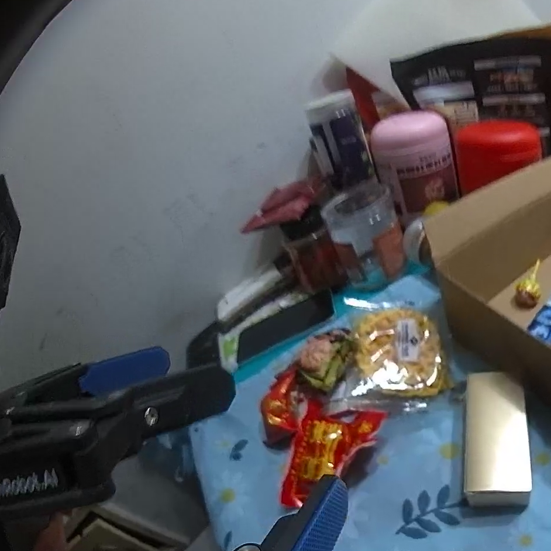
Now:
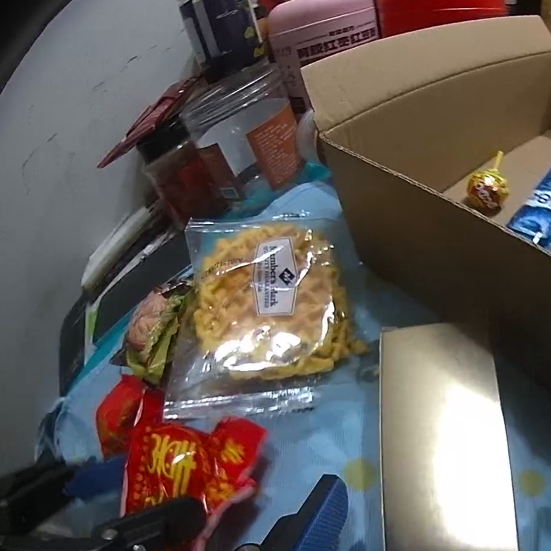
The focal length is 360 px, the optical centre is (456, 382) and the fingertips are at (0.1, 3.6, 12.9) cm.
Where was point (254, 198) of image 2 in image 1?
[372, 280]
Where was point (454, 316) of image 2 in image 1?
[503, 368]
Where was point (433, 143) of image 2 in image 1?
[494, 262]
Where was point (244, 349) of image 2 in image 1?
[392, 379]
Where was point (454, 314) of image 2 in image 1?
[503, 367]
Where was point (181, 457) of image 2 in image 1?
[333, 434]
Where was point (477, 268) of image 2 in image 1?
[514, 346]
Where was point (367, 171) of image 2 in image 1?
[462, 293]
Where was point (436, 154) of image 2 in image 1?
[497, 269]
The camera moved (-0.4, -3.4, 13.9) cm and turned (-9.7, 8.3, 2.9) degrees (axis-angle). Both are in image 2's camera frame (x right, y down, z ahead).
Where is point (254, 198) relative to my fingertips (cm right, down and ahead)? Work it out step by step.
Match in image 1: (372, 280)
Lens distortion: too large to triangulate
Estimated depth ≈ 22.4 cm
Right of the camera ≈ -16.0 cm
Down from the camera ≈ -14.5 cm
From the fingertips = (right, down, depth) − fingertips = (-16.0, -14.5, 22.4) − (0.1, 3.6, 12.9) = (-16.1, -18.1, 9.5) cm
If I closed now, would that point be between the fingertips? no
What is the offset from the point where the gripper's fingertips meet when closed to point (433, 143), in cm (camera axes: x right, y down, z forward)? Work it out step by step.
Match in image 1: (494, 262)
Lens distortion: too large to triangulate
Estimated depth ≈ 18.3 cm
Right of the camera ≈ -1.4 cm
Down from the camera ≈ -14.5 cm
From the fingertips = (right, down, depth) − fingertips = (-1.4, -14.5, 18.3) − (0.1, 3.6, 12.9) = (-1.5, -18.1, 5.4) cm
If I closed now, would that point be between the fingertips? no
